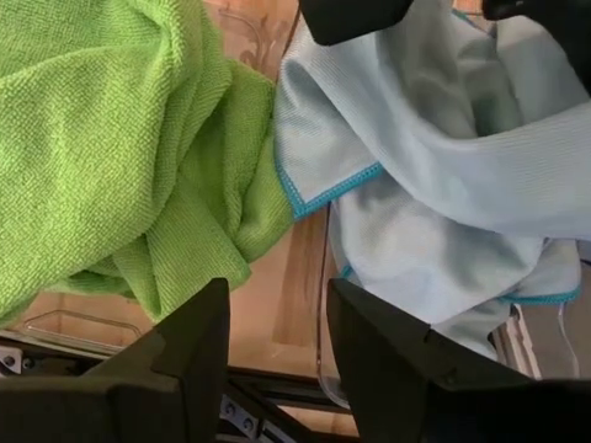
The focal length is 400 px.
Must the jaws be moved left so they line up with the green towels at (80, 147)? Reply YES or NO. YES
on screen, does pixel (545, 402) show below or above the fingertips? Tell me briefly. In the image, pixel (545, 402) is below the fingertips.
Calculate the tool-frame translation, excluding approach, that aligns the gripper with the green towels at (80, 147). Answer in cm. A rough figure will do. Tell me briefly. Go 8 cm to the left and 3 cm up.
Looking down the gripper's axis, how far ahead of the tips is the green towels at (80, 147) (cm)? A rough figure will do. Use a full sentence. The forward offset of the green towels at (80, 147) from the gripper's fingertips along the approach axis is 8 cm.
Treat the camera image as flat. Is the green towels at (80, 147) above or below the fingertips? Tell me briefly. In the camera image, the green towels at (80, 147) is above the fingertips.
